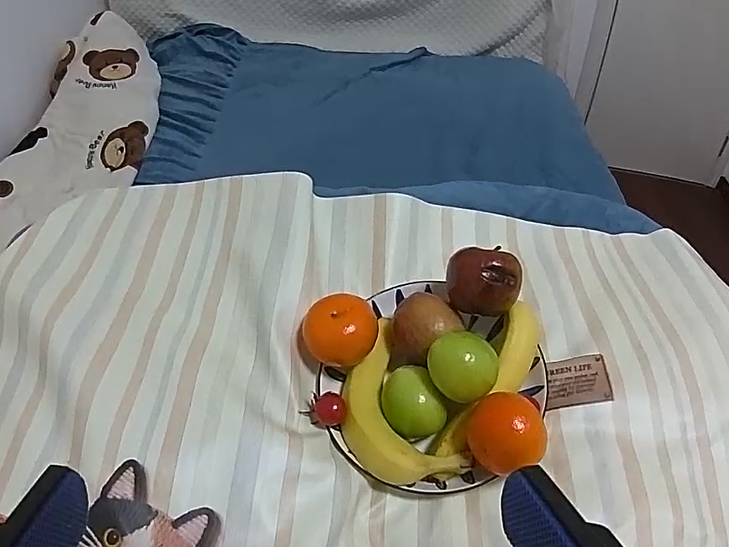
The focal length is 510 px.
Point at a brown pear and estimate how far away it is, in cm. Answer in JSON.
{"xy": [421, 321], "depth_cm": 40.6}
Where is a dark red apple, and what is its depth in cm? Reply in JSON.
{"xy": [485, 280], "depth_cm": 38.0}
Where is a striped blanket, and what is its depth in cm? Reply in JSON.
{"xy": [164, 337], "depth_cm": 44.1}
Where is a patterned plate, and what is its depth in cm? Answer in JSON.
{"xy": [401, 486], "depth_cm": 37.5}
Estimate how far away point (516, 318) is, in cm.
40.3
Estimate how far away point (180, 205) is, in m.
0.533
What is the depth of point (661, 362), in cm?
37.9
